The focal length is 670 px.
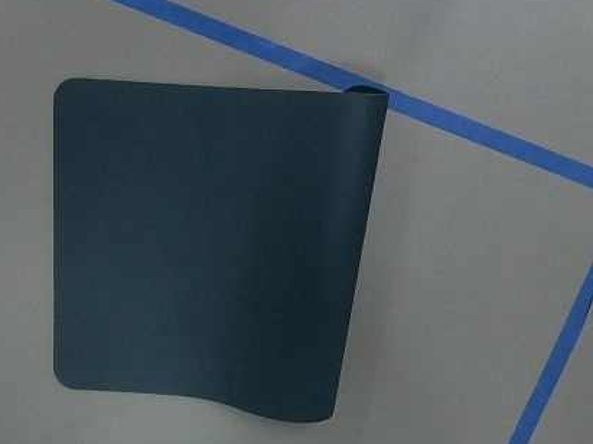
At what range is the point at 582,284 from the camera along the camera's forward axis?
13.62 inches

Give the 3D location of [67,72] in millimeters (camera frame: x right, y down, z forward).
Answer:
(-115, -75, 334)

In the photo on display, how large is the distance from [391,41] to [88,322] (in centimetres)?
21.4

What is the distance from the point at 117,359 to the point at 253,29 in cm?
18.7

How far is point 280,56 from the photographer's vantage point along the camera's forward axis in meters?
0.330

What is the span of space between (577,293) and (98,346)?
25.5 centimetres

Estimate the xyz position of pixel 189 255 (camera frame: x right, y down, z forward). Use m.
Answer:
(-0.055, 0.017, 0.346)

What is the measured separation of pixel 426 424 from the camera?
0.364 meters

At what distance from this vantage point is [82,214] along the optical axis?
0.346 meters

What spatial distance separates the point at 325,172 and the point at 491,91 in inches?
3.67

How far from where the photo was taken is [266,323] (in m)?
0.347

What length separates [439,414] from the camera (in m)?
0.363

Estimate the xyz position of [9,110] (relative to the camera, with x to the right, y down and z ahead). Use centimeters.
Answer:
(-14.5, -5.7, 33.9)

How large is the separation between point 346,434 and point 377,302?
77mm

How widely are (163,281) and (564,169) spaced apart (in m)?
0.214

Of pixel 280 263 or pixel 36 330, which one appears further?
pixel 36 330

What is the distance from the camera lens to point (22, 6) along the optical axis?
329 mm

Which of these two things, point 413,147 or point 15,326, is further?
point 15,326

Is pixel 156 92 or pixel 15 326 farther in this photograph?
pixel 15 326

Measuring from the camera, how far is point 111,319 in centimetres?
35.6

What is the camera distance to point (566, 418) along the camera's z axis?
1.182 ft
